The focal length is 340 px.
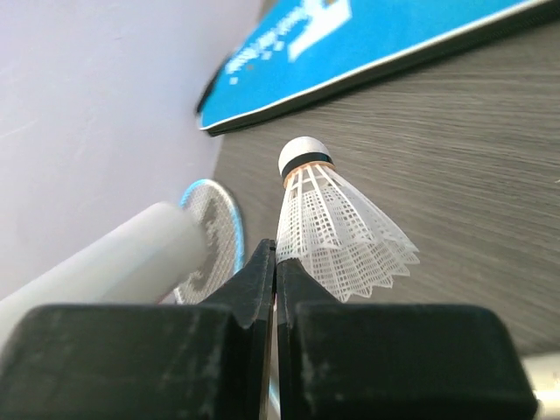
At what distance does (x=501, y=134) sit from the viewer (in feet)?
0.695

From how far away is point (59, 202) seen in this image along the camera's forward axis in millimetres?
491

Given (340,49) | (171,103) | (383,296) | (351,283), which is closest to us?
(351,283)

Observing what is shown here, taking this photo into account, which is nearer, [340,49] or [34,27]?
[340,49]

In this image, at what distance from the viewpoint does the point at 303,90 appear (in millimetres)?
349

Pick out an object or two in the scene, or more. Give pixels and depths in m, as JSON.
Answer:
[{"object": "shuttlecock", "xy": [337, 237], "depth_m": 0.122}]

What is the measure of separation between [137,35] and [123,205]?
252 mm

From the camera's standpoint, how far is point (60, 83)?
44.9 centimetres

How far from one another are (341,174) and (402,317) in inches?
11.25

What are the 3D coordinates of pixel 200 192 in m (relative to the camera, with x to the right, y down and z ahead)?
(-0.125, -0.026, 0.532)

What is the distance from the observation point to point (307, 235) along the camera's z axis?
125 millimetres

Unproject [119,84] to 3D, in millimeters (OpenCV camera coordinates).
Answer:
(-232, -180, 487)

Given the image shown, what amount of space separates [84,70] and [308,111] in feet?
1.055

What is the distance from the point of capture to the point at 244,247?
16.50 inches

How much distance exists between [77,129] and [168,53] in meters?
0.172

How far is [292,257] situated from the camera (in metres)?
0.120

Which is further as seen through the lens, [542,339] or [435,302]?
[435,302]

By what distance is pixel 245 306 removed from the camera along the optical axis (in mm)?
79
